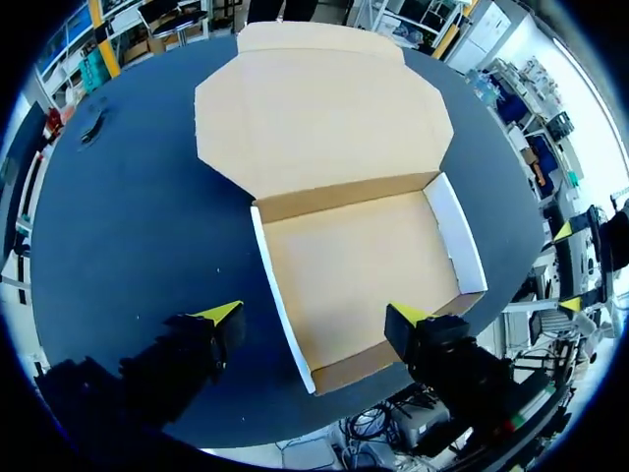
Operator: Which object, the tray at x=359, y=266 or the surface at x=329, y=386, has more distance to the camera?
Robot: The tray at x=359, y=266.
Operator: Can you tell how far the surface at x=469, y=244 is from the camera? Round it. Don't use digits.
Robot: Seventeen centimetres.
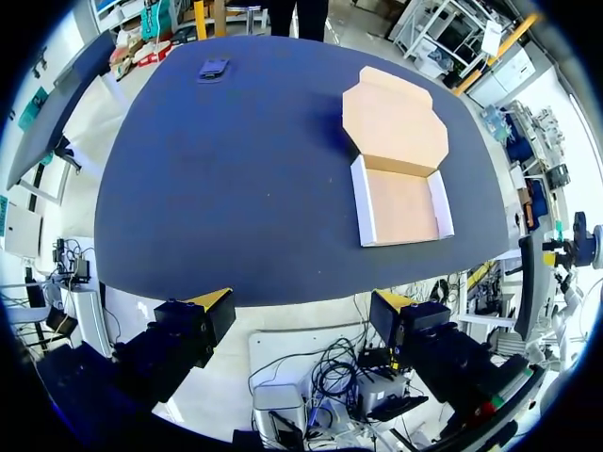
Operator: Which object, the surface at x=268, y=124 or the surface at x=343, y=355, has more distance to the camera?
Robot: The surface at x=343, y=355.
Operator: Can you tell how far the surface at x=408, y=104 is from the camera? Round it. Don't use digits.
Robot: Thirty centimetres.
